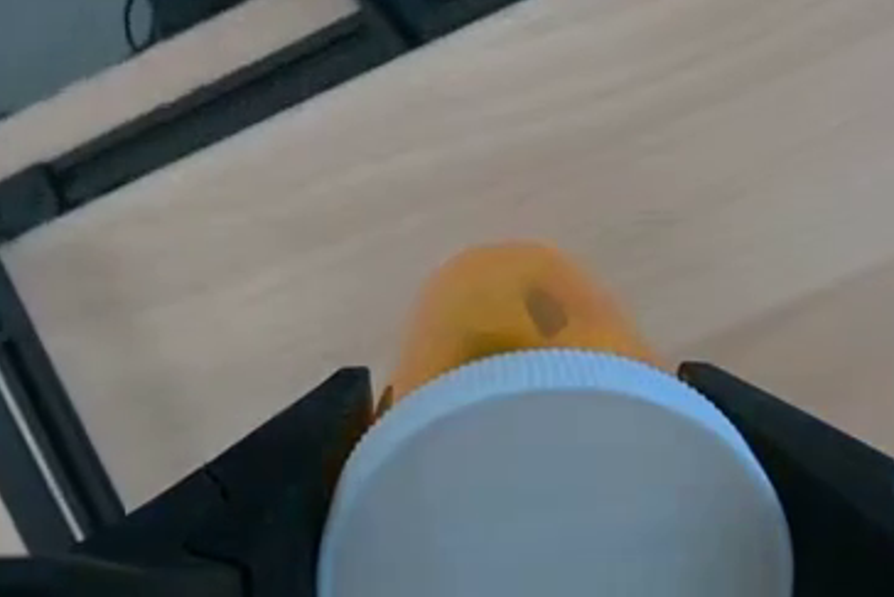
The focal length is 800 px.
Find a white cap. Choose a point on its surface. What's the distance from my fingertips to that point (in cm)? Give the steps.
Where the fingertips would meet: at (521, 405), depth ≈ 11.0 cm
White cap: at (556, 566), depth ≈ 7.5 cm
Ahead = object depth - fingertip depth = 7.5 - 11.0 = -3.5 cm
Right of the fingertips ≈ 0.0 cm
Down from the fingertips ≈ 0.9 cm
Distance = √(ahead² + right² + down²) = √((-3.5)² + 0.0² + 0.9²) = 3.6 cm
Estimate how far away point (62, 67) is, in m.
1.187
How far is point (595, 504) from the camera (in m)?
0.074
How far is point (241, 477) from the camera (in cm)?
7.2
